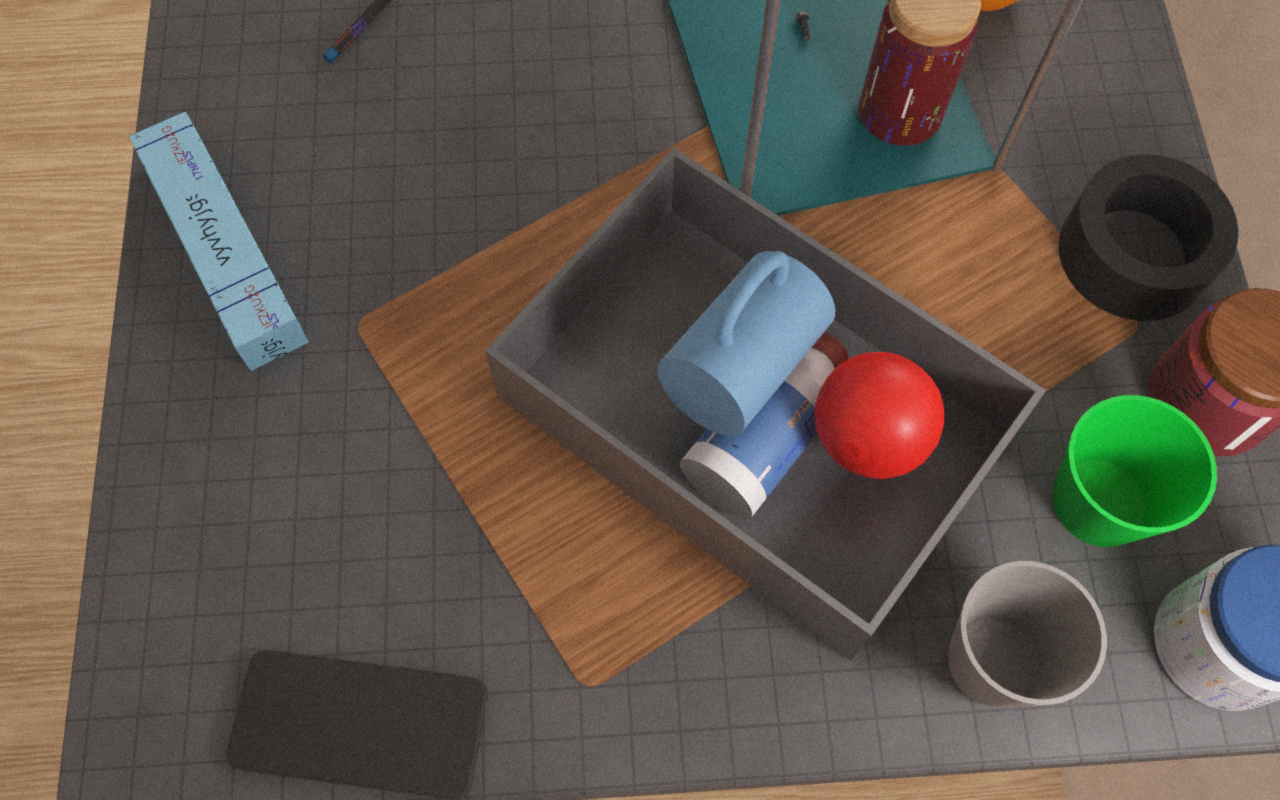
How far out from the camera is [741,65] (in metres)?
0.97

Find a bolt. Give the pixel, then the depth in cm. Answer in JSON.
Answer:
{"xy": [803, 24], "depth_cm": 97.4}

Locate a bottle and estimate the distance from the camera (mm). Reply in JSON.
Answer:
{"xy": [765, 439], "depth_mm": 782}

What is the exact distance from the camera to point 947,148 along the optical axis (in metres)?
0.94

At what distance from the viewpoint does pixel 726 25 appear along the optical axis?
3.224ft

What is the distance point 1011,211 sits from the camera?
36.22 inches

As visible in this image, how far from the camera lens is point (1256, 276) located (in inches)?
42.88

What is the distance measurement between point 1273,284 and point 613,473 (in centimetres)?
63.8

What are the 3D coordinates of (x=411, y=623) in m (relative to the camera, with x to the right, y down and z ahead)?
(-0.149, 0.146, 0.797)

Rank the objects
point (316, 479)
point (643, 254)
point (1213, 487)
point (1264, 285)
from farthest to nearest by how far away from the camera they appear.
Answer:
point (1264, 285) > point (643, 254) > point (316, 479) > point (1213, 487)

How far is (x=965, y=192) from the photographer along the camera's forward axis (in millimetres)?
927

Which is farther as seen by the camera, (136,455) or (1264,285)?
(1264,285)

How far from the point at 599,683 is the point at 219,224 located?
1.380ft

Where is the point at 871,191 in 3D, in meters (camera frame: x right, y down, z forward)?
(0.174, -0.157, 0.921)

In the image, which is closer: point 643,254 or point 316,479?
point 316,479

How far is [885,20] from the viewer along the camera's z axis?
84.6 cm

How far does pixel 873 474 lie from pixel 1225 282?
34.1cm

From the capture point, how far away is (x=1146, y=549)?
0.82m

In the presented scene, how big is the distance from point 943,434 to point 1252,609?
0.22m
